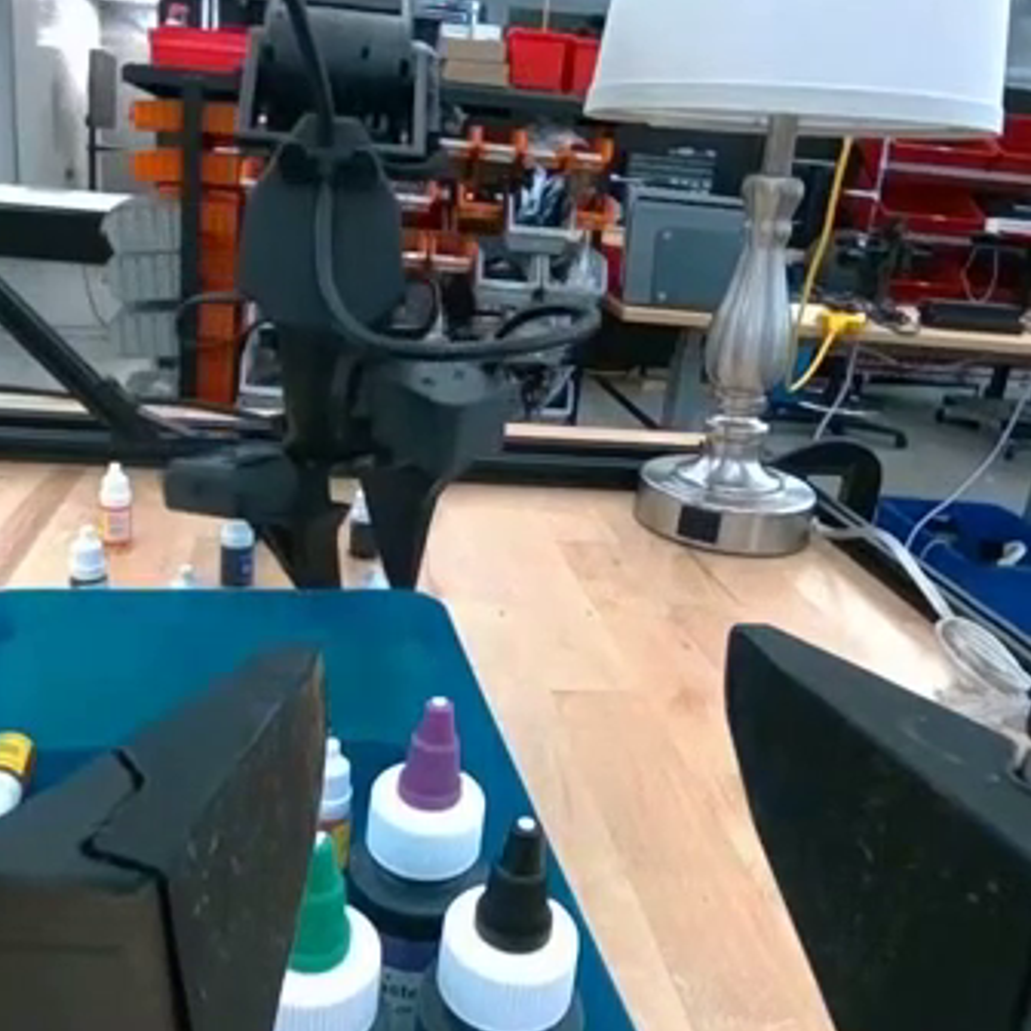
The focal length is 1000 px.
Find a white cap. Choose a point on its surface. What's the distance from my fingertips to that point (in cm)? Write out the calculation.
Where the fingertips would meet: at (527, 660), depth ≈ 10.9 cm
White cap: at (507, 989), depth ≈ 18.9 cm
Ahead = object depth − fingertip depth = 18.9 − 10.9 = 8.0 cm
Right of the fingertips ≈ 0.4 cm
Down from the fingertips ≈ 7.7 cm
Total distance = √(ahead² + right² + down²) = √(8.0² + 0.4² + 7.7²) = 11.1 cm
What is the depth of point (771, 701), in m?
0.09
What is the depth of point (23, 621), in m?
0.38
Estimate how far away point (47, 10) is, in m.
4.38
